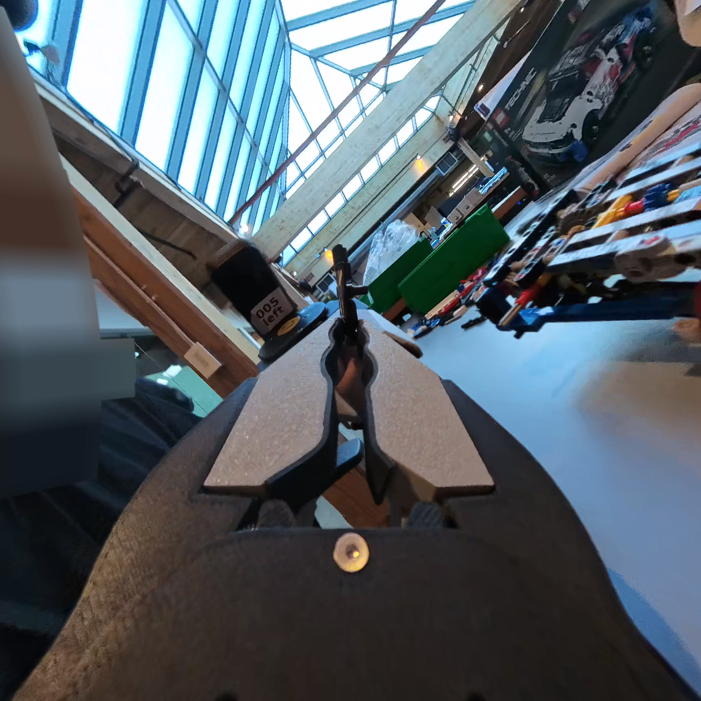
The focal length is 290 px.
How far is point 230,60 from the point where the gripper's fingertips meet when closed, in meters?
6.692

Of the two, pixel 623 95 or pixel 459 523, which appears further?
pixel 623 95

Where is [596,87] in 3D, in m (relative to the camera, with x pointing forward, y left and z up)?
(0.555, -0.463, 0.495)

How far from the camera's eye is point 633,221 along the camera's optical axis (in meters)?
0.130

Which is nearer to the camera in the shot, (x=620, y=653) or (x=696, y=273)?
(x=620, y=653)

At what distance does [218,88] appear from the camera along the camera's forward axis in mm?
4688

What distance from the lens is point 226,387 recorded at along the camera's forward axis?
1076 mm

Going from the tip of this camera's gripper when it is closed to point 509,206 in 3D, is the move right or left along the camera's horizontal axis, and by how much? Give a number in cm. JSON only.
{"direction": "right", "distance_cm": 51.3}

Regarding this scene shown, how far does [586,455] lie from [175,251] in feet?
17.072

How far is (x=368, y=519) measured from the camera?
1.102 metres

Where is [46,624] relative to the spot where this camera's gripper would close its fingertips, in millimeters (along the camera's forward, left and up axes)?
(23, 181, -178)

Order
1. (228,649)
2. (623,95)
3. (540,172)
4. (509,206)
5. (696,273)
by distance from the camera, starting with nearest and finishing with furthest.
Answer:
(228,649)
(696,273)
(623,95)
(540,172)
(509,206)

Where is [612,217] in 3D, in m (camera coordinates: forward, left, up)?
(0.148, -0.132, 0.067)

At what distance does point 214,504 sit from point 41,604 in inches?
9.47

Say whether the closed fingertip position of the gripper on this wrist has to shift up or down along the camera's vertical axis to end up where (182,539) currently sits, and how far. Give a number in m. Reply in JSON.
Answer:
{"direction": "down", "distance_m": 0.049}

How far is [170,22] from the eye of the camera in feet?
11.726

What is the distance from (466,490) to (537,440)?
135mm

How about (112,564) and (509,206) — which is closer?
(112,564)

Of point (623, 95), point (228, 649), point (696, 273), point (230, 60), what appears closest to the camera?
point (228, 649)

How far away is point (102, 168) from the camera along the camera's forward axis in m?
2.693

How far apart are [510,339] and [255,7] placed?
7152mm

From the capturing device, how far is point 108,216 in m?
1.078

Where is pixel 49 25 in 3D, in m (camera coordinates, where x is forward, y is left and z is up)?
(2.484, 2.539, 2.743)

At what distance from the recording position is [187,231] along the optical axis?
4235 mm

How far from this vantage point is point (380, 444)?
7.4cm

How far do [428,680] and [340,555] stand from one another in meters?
0.019

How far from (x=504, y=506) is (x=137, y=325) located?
3958 mm
